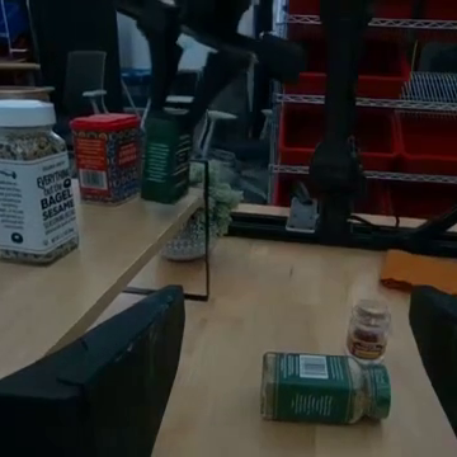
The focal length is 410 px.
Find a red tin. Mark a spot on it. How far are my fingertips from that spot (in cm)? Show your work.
Where the fingertips would meet: pixel (300, 304), depth ≈ 11.0 cm
Red tin: pixel (108, 158), depth ≈ 38.7 cm
Forward = object depth - fingertip depth = 38.7 - 11.0 = 27.7 cm
Right of the fingertips ≈ -15.5 cm
Down from the fingertips ≈ -8.9 cm
Total distance = √(forward² + right² + down²) = √(27.7² + (-15.5)² + (-8.9)²) = 33.0 cm
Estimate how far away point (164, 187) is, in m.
0.399
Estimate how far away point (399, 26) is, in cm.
185.5
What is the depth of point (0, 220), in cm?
27.5
